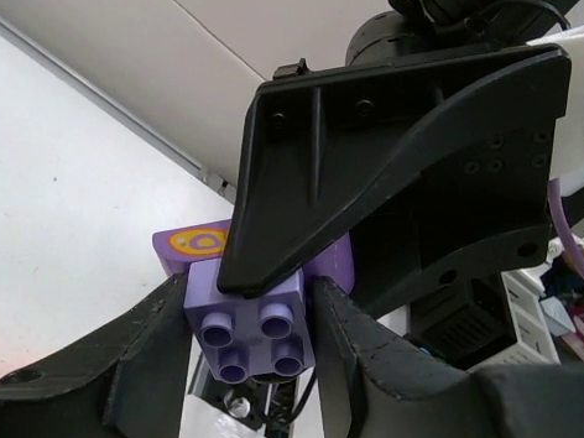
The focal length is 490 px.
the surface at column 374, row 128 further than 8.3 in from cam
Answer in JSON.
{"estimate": false}
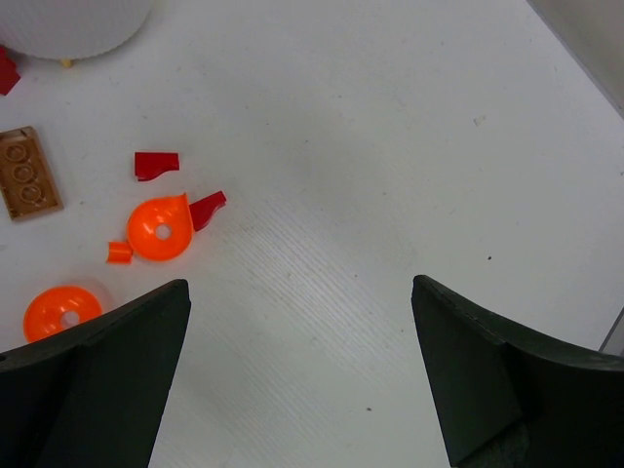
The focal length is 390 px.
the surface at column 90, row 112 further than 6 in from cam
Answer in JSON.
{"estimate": true}
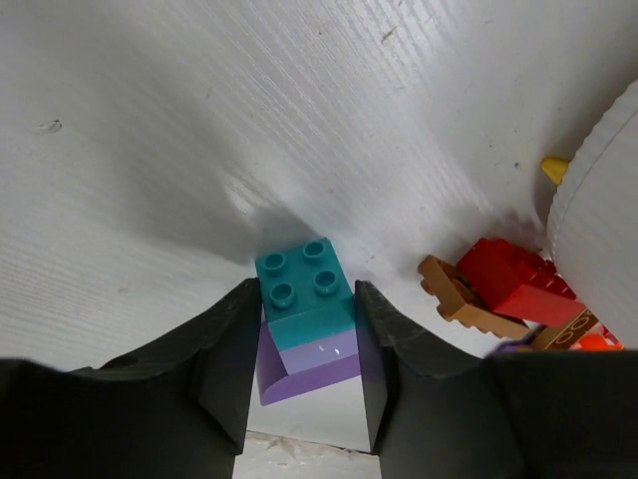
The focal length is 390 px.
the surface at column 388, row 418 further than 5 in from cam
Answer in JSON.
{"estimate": false}
